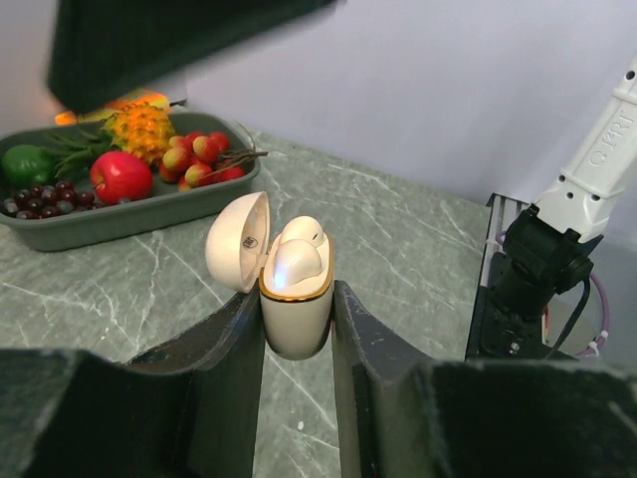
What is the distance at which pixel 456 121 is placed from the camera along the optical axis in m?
0.690

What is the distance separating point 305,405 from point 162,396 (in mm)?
362

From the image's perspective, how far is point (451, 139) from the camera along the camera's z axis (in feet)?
2.335

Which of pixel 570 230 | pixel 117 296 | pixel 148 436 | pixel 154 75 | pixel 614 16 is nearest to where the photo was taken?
pixel 148 436

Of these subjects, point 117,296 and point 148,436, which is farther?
point 117,296

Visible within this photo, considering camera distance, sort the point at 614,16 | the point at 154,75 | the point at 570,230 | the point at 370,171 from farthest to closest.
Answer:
the point at 370,171 > the point at 614,16 > the point at 570,230 > the point at 154,75

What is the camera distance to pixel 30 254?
48.3cm

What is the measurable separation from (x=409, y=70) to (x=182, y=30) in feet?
2.132

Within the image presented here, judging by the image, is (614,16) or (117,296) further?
(614,16)

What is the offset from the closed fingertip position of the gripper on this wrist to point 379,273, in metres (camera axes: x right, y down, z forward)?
(0.092, 0.026, 0.388)

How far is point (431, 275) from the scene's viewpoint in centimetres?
54.7

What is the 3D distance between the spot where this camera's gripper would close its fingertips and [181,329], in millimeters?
324

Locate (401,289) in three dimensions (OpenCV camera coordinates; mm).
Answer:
(112, 63, 519)

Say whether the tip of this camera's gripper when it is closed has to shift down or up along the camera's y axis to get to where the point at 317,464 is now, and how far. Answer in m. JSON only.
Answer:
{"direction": "down", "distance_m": 0.179}

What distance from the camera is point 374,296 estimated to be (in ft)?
1.650

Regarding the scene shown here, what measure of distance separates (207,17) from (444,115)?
664 millimetres

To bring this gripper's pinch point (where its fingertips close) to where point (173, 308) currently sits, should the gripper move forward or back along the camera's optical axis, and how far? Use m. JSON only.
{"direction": "forward", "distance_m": 0.301}

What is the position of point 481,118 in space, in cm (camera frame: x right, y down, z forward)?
(28.4, -21.4, 67.0)

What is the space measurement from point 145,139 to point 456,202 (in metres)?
0.534

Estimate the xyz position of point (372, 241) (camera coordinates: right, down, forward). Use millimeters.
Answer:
(84, 0, 590)

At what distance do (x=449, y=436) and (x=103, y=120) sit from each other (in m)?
0.724

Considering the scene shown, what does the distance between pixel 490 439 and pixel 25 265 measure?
57.5 cm

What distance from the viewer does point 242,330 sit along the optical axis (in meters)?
0.095

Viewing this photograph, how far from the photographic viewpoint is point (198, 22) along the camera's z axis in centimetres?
10.3

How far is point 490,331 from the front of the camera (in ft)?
1.543

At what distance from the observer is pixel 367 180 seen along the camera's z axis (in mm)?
724
